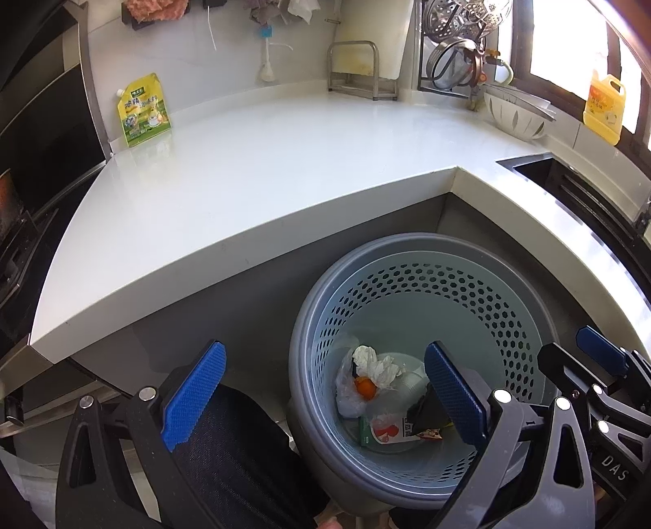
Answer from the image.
The range from the camera to the white tabletop at <252, 180> is 0.22 metres.
The real-world distance between the green-yellow pouch at <144, 110> and the white tabletop at <252, 180> is approximately 0.53 metres.
Judging by eye, the green-yellow pouch at <144, 110> is 0.40 metres from the camera.
The point at <385, 431> sits 0.33 metres from the camera.
In the depth comparison of the point at <125, 171> and the point at <496, 313>, the closer one is the point at <496, 313>.
The distance from the camera to the point at <507, 310> is 0.24 metres.
